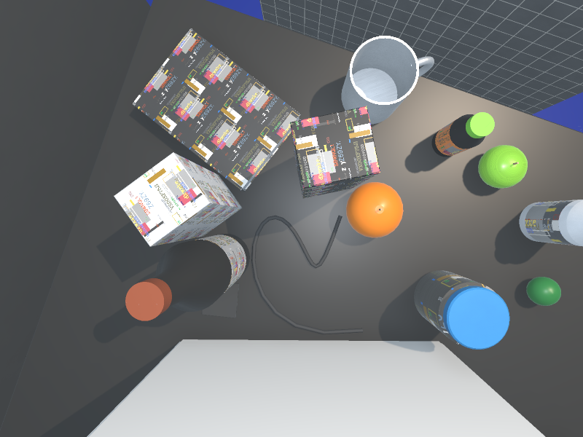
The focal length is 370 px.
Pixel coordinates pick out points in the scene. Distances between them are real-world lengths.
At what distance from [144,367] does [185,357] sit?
12.6 centimetres

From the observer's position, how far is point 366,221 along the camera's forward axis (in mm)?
506

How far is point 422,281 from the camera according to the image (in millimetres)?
556

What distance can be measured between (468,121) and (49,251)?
28.54 inches

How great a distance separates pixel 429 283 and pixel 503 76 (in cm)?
84.3

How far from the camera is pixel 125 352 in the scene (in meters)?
0.587

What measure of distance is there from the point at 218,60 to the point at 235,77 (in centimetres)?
3.6

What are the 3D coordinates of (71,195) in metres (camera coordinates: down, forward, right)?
(-0.043, 0.679, -0.407)

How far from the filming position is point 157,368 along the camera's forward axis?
0.471 metres

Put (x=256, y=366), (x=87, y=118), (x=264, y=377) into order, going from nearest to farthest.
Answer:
(x=264, y=377) < (x=256, y=366) < (x=87, y=118)

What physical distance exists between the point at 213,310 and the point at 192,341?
0.188ft

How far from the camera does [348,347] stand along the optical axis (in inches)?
21.59

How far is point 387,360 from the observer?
19.51 inches

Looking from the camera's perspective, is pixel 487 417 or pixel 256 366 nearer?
pixel 487 417

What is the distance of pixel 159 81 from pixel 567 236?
1.981 feet

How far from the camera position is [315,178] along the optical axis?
369 millimetres

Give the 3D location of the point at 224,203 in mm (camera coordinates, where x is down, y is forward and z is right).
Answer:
(-19, 456, -83)

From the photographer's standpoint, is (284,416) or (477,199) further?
(477,199)

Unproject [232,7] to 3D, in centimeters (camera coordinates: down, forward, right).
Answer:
(-78.7, 136.6, -21.9)

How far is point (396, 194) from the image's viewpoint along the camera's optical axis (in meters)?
0.515

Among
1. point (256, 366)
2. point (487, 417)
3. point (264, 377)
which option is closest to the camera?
point (487, 417)

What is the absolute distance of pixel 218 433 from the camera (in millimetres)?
330

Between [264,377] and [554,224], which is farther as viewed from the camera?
[554,224]
